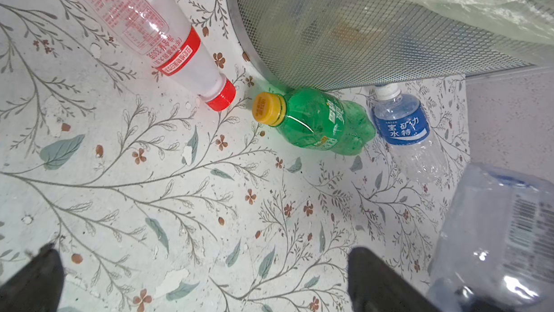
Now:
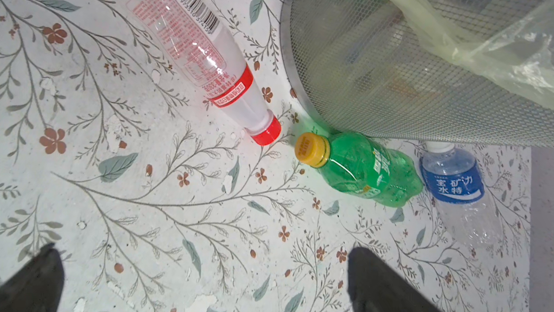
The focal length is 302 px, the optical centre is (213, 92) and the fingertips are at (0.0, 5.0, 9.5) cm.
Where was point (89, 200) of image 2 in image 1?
[33, 191]
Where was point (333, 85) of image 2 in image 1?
[282, 41]
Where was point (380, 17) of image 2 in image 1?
out of view
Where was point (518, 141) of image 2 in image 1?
[454, 68]
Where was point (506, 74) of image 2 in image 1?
out of view
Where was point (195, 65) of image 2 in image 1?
[135, 31]
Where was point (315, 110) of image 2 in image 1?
[269, 70]
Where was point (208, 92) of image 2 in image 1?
[154, 60]
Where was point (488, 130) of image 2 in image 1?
[427, 62]
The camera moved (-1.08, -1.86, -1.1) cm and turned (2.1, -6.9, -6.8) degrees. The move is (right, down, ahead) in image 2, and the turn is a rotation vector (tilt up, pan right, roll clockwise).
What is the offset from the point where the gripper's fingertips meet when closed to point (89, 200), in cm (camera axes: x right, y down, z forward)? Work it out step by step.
Match in image 1: (33, 191)
Lens distortion: small
Corrected for the turn = (33, 191) rotated by (-2.1, 6.9, 6.8) degrees = (67, 178)
Shift in x = 67 - 89 = -22 px
Pixels from centre = 67 - 213 = -146 px
Depth = (focal length * move right - pixels from centre * move ahead) / shift = (302 * (-1.08) - (-146) * (-1.1)) / (-22) = (-326.16 - 160.6) / (-22) = -486.76 / (-22) = 22.1 cm
Right of the camera ≈ -9.0 cm
Down from the camera ≈ 7.4 cm
Offset = (right, down, depth) - fingertips = (-9.0, 7.4, 22.1) - (0.0, 5.0, 9.5) = (-9.0, 2.4, 12.6) cm
Would closing now pinch that exact spot? no
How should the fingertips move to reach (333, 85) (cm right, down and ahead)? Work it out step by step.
Match in image 1: (282, 41)
Lens distortion: small, but non-square pixels can throw off triangulation
Estimated depth ≈ 29.4 cm
Right of the camera = (x - centre x) * depth / focal length = (333 - 213) * 29.4 / 302 = 11.7 cm
Down from the camera = (y - centre y) * depth / focal length = (85 - 92) * 29.4 / 302 = -0.7 cm
Offset = (right, down, depth) - fingertips = (11.7, -0.7, 29.4) - (0.0, 5.0, 9.5) = (11.7, -5.7, 19.9) cm
Would closing now pinch that exact spot? no
